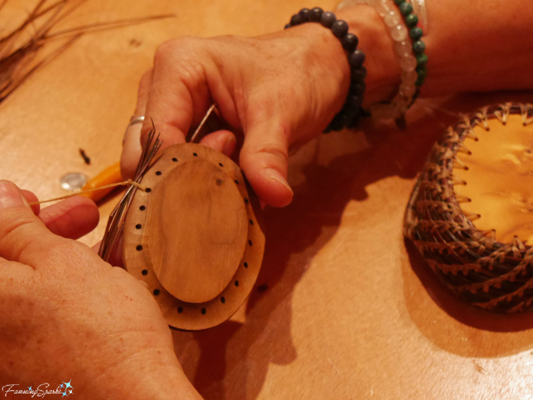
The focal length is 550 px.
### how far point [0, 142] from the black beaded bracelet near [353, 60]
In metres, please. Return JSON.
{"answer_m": 0.220}

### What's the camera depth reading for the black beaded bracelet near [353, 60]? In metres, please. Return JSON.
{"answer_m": 0.309}

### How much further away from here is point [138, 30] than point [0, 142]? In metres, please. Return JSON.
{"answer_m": 0.069}

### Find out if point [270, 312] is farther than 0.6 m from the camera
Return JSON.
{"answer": false}

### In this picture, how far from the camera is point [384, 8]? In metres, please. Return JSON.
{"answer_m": 0.325}

